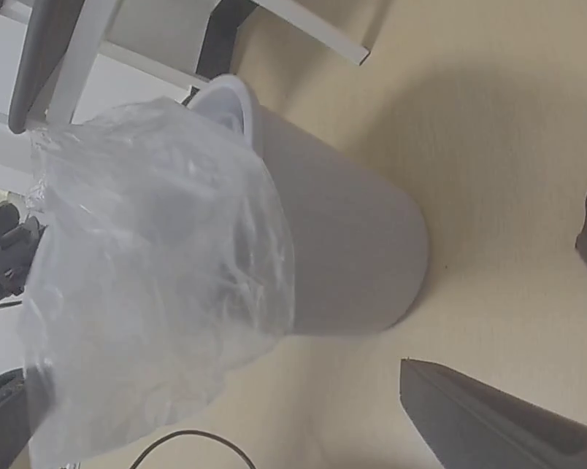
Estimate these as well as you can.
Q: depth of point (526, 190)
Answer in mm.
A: 321 millimetres.
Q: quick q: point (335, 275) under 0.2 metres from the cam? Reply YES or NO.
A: NO.
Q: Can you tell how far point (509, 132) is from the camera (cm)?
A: 34.1 centimetres.
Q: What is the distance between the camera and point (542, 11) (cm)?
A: 31.9 centimetres.
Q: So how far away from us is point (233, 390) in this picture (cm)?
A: 59.3 centimetres.
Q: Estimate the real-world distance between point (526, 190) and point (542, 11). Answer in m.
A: 0.188 metres.
